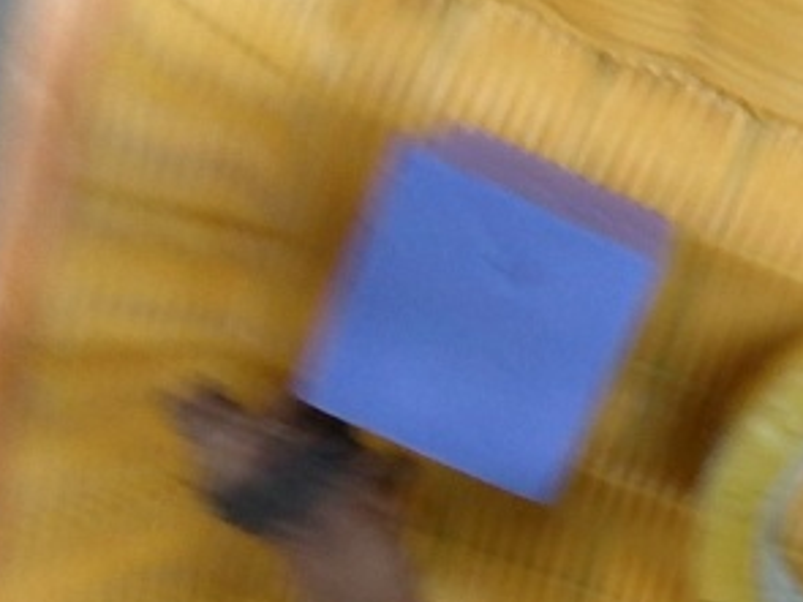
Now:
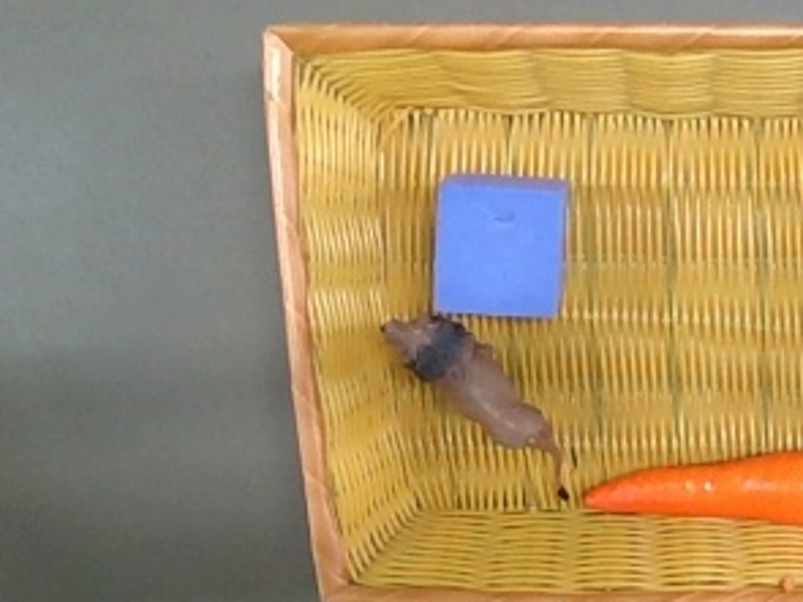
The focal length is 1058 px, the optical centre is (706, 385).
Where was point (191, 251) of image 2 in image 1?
out of view
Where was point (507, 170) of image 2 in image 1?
[564, 160]
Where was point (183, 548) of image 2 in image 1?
out of view
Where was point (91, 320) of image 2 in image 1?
out of view
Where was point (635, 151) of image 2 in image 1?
out of view
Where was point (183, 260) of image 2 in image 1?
out of view
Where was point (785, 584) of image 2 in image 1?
out of view
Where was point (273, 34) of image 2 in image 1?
out of view
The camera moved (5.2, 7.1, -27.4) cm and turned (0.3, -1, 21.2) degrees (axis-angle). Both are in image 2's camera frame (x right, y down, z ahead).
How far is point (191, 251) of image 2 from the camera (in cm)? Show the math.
Match in image 1: out of view, so can't triangulate
Depth: about 55.8 cm
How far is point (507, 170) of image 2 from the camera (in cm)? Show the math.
Match in image 1: (564, 160)
Lens distortion: small
With the camera's turn undone = (564, 160) rotated by (-0.3, 1, -21.2) degrees = (512, 229)
Disparity in y = 229 - 170 = 59 px
Pixels from centre = 229 - 385 = -156 px
Depth = (focal length * move down - pixels from centre * move ahead) / disparity = (1058 * 7.1 - (-156) * (-27.4)) / 59 = (7511.8 - 4274.4) / 59 = 3237.4 / 59 = 54.9 cm
